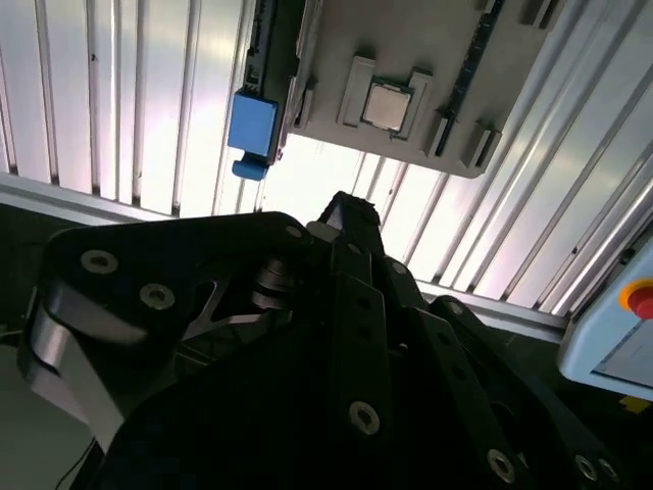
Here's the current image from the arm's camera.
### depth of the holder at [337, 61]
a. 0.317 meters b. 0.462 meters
a

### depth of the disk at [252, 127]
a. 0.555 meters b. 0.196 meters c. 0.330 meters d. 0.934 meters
b

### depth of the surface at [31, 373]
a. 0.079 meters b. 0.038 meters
a

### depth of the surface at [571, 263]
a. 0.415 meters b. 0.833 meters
a

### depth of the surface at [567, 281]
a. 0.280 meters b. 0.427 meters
b

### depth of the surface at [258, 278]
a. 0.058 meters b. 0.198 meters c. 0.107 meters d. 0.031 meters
c

